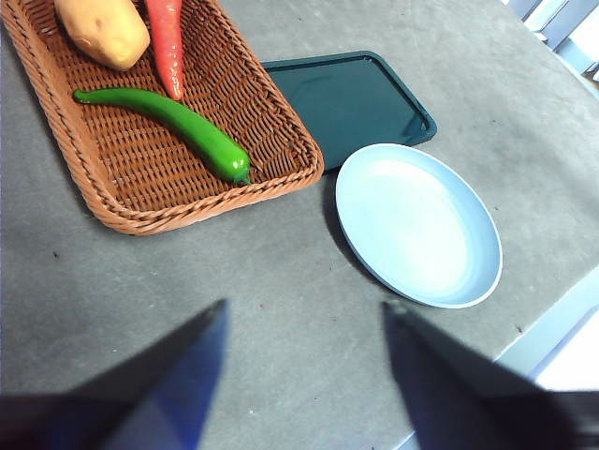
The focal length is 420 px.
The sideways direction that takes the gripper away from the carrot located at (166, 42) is right.
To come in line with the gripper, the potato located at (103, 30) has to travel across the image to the right.
